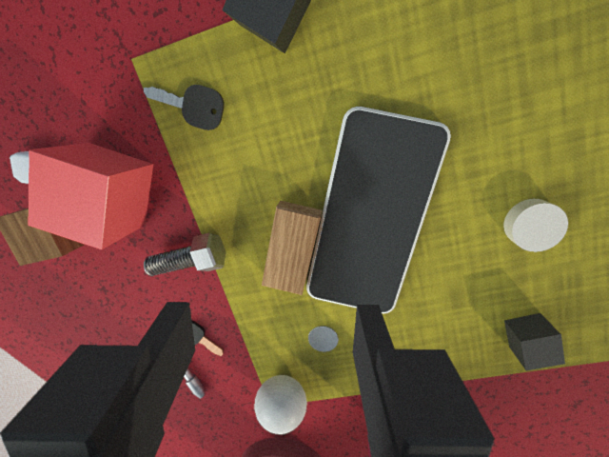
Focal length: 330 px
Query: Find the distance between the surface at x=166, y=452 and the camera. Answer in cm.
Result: 34 cm.
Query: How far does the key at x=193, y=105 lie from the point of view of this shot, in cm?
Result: 22 cm.
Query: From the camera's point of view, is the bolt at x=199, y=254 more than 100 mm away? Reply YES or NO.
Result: YES.
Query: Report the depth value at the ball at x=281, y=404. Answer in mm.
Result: 256 mm.
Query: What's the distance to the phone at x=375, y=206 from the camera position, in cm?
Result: 23 cm.
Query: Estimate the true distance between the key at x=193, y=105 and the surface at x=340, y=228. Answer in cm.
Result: 13 cm.
